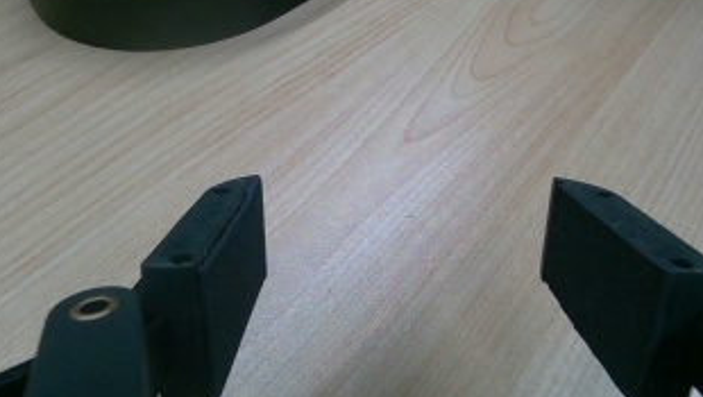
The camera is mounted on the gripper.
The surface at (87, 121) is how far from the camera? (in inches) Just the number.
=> 7.3
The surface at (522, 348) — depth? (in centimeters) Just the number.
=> 13.0
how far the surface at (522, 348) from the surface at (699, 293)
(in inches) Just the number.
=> 2.8
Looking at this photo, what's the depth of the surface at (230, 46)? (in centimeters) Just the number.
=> 21.4
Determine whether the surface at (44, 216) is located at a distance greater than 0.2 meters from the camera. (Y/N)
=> N.
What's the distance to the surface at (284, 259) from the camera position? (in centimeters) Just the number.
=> 14.8
